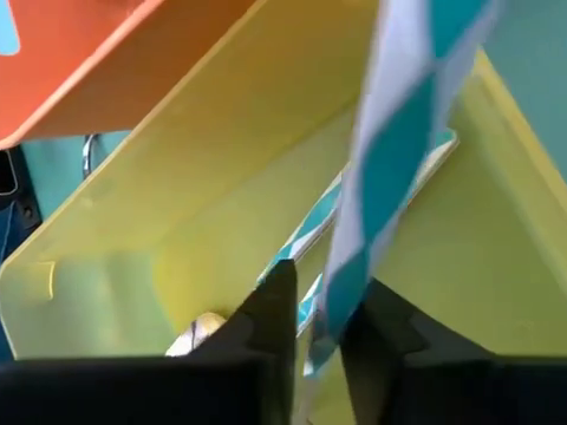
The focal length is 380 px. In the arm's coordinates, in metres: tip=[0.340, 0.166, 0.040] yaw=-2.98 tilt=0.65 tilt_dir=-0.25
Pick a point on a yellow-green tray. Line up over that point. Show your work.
Yellow-green tray: at (96, 236)
Going straight down, the gripper lands at: (363, 256)
Gap right in the image ≈ -0.097 m
Gap up in the image ≈ 0.004 m
Image right, in the arm's axes = (cos(yaw), sin(yaw)) = (cos(-2.98), sin(-2.98)) = (-0.987, -0.161)
Image up, in the arm's axes = (-sin(yaw), cos(yaw)) = (0.161, -0.987)
Move = gap right * image right + gap up * image up = -0.097 * (-0.987, -0.161) + 0.004 * (0.161, -0.987) = (0.096, 0.012) m
Target = tip + move = (0.340, 0.166) + (0.096, 0.012) = (0.436, 0.178) m
Length of the move = sqrt(0.096^2 + 0.012^2) = 0.097 m
Lined up already (within 0.02 m)? 0.097 >= 0.02, so no
